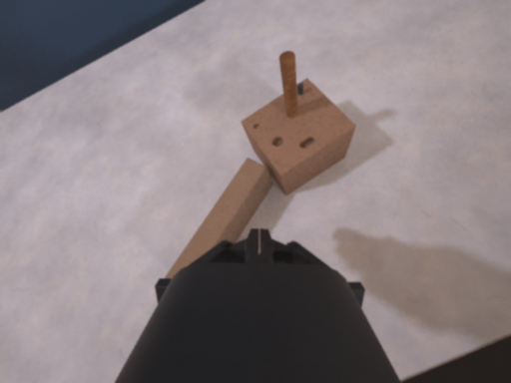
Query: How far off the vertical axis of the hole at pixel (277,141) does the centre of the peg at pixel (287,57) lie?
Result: 1.2 in.
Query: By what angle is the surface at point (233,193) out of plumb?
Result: 90°.
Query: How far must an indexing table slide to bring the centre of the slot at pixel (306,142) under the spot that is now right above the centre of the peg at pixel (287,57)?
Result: 1.4 in.
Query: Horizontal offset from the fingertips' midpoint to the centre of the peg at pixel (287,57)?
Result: 4.6 in.
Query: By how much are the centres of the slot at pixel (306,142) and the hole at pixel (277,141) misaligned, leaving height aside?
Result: 1.0 in.
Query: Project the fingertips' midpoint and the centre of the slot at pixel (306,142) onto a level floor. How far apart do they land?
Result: 3.6 in.
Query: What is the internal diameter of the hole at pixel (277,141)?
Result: 0.4 in.
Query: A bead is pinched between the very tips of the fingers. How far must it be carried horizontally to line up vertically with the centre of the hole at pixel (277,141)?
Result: 3.4 in.
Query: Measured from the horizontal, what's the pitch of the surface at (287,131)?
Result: 0°.
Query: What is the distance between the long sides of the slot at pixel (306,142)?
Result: 0.3 in.
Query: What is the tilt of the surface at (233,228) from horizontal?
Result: 90°.
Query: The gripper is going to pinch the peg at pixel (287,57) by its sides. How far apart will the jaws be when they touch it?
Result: 0.4 in.
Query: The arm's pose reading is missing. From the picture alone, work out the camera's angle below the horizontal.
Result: 68°.
